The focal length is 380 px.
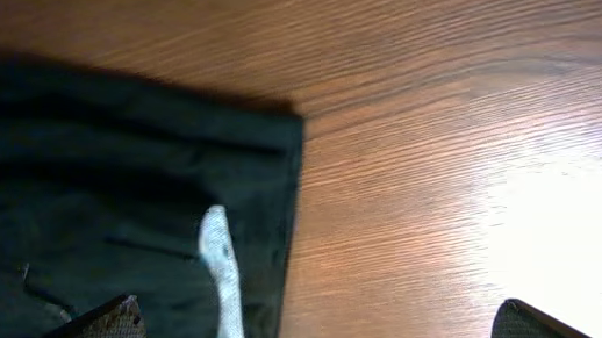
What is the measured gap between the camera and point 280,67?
20.0 centimetres

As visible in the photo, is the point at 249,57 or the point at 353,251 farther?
the point at 353,251

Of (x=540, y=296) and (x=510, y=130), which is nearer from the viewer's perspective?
(x=510, y=130)

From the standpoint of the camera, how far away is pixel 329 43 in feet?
0.631

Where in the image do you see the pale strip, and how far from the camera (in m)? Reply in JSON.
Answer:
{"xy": [222, 285], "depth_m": 0.255}

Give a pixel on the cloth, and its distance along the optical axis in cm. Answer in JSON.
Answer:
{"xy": [112, 203], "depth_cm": 24.2}

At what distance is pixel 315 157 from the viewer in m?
0.215

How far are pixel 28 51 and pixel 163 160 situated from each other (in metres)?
0.094

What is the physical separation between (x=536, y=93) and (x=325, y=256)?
148 mm

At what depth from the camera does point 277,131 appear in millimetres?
212

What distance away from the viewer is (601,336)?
229mm

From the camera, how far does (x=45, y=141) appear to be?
0.235 metres

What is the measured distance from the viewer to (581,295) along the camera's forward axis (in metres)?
0.221

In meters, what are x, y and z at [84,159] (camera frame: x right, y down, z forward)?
(-0.132, -0.006, 0.235)

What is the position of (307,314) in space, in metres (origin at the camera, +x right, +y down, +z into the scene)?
(0.005, 0.099, 0.255)

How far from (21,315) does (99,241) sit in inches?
4.41

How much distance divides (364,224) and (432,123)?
0.071m

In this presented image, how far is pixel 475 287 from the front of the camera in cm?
23.0

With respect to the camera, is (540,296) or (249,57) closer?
(249,57)
